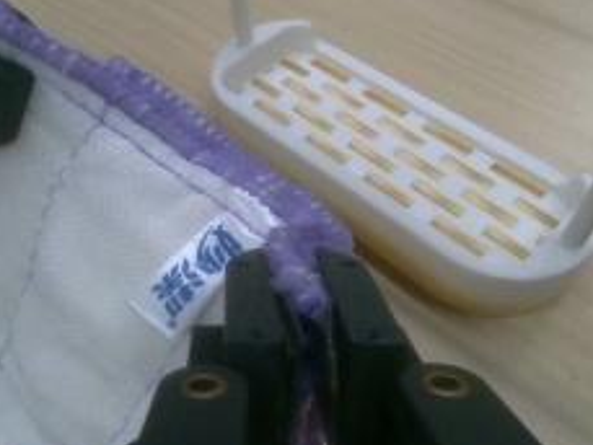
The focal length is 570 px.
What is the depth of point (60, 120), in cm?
11.5
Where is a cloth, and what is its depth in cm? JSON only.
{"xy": [156, 174], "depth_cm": 11.2}
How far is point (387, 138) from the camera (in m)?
0.227
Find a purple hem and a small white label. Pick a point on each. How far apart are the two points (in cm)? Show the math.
Purple hem: at (312, 231), depth ≈ 10.5 cm
Small white label: at (172, 301), depth ≈ 9.9 cm
Gap across the image ≈ 2.8 cm
Depth gap = 10.5 − 9.9 = 0.6 cm
Straight-line distance = √(gap across the image² + depth gap²) = √(2.8² + 0.6²) = 2.9 cm
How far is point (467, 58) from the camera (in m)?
0.265
